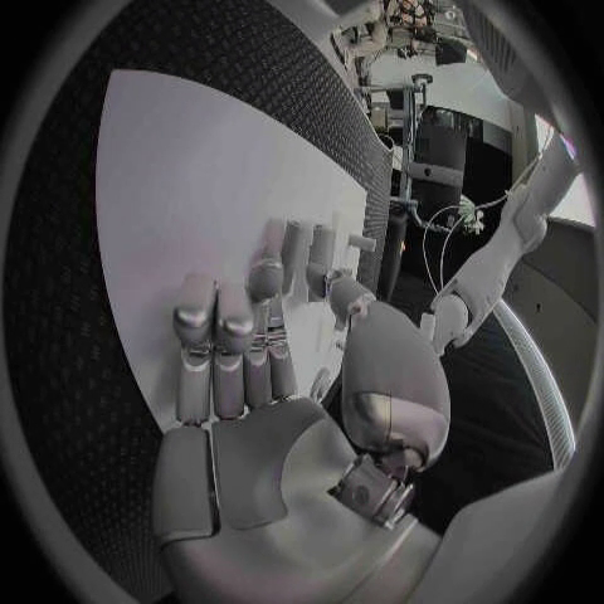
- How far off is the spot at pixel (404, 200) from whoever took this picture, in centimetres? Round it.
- About 83 centimetres
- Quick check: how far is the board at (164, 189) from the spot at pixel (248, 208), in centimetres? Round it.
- About 6 centimetres
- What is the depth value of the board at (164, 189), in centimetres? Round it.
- About 6 centimetres
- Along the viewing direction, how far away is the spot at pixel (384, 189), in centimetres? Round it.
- About 45 centimetres
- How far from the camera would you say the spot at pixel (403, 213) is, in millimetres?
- About 1093 millimetres
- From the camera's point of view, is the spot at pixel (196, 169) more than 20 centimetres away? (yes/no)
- No
